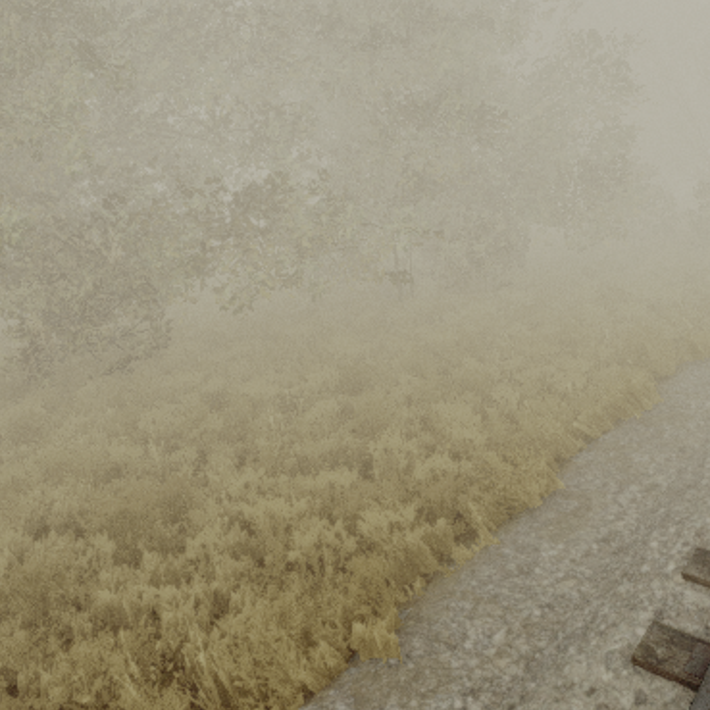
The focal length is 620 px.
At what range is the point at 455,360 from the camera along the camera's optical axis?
35.5 feet

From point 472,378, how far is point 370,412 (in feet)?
6.59

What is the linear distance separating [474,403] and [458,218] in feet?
27.8

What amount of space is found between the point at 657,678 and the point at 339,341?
29.6ft

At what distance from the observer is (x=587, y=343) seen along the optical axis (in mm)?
11195

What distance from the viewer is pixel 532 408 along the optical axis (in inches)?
326

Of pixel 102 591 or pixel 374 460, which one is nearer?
pixel 102 591

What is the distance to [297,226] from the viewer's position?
1396cm

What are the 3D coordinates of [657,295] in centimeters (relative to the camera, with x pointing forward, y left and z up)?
(1368, -681, 139)

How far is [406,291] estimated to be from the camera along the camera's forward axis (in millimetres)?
17147

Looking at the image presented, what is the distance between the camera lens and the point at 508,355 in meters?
11.4

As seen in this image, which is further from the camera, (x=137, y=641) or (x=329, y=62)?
(x=329, y=62)

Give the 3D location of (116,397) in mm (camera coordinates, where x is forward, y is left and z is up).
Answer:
(10657, 4052, -674)

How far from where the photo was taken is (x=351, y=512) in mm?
6427

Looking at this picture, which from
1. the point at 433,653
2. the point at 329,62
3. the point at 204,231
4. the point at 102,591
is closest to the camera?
the point at 433,653

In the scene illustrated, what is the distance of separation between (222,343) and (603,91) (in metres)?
12.5

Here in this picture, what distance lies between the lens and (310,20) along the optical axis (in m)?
13.4

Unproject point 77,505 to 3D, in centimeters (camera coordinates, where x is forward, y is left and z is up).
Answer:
(749, 326, -173)

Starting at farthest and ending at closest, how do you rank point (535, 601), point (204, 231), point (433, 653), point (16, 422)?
1. point (204, 231)
2. point (16, 422)
3. point (535, 601)
4. point (433, 653)

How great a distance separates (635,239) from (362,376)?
1611 centimetres

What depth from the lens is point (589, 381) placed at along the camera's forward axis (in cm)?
980
